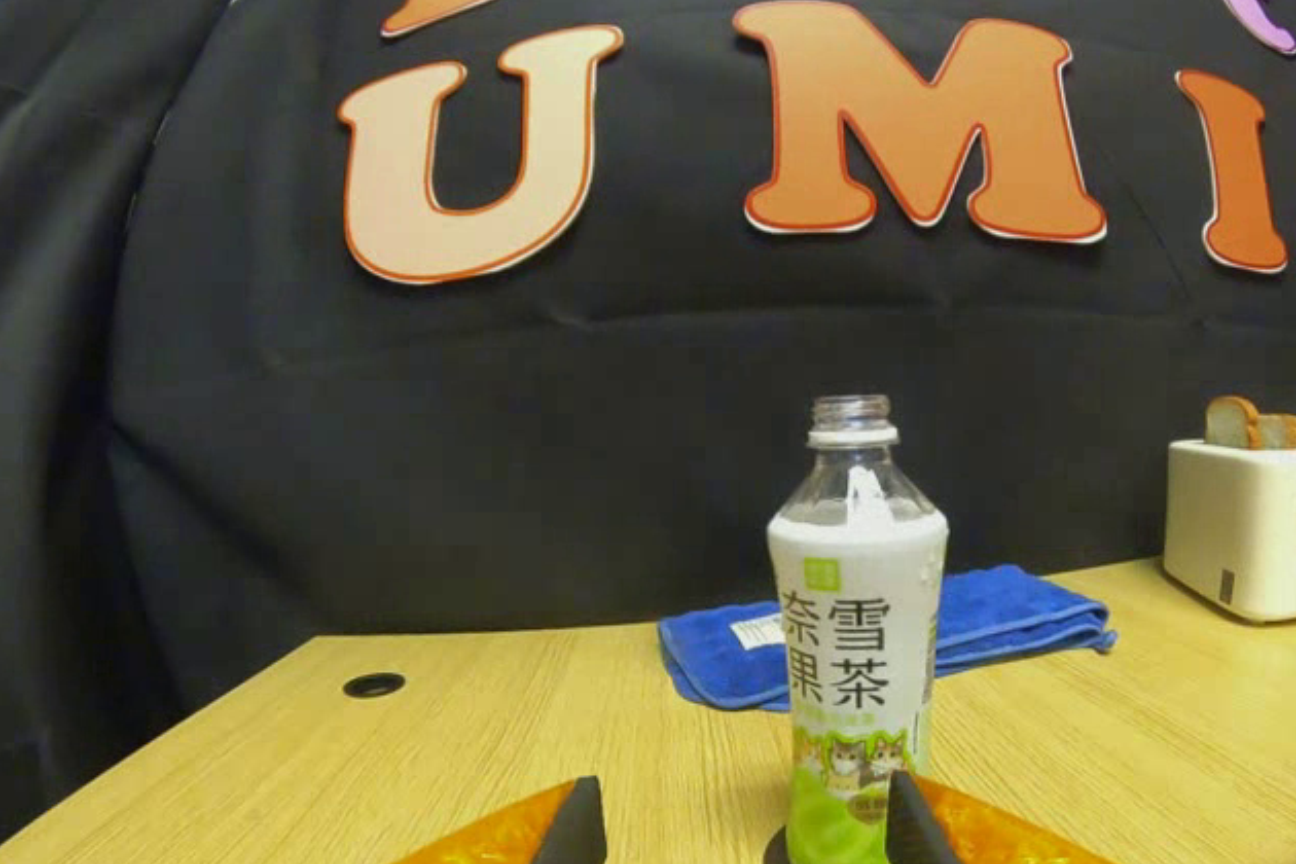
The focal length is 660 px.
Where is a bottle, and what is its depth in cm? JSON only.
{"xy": [862, 529], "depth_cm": 19.8}
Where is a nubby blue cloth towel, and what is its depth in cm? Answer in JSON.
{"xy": [1009, 612], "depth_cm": 50.6}
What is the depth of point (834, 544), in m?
0.199
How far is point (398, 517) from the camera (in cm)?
62.3
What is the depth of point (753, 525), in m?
0.633
